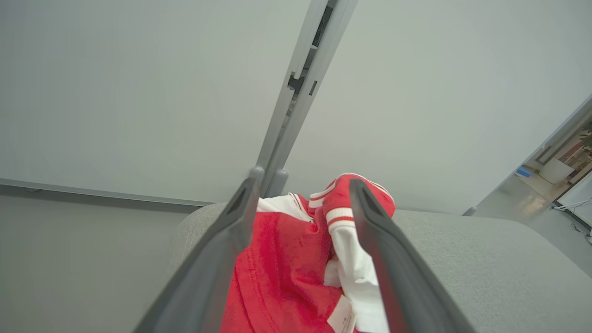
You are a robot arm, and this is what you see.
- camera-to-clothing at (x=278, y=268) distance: 20.6 centimeters.
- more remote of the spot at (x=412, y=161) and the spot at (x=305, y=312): The spot at (x=412, y=161).
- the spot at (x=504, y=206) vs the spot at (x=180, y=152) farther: The spot at (x=504, y=206).
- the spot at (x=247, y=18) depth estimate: 42.4 centimeters.
